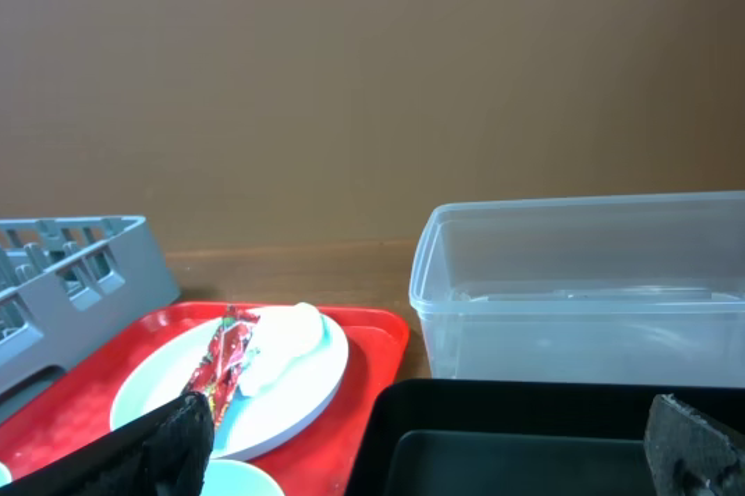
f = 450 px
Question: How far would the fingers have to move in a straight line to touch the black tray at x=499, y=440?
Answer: 24.2 centimetres

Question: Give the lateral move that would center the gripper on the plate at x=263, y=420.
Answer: 12.6 centimetres to the left

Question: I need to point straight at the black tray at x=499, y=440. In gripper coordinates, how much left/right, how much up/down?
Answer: 4.8 centimetres to the right / 17.8 centimetres down

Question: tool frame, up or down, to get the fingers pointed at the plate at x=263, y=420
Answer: down

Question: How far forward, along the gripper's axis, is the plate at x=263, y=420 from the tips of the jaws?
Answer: 18.5 centimetres

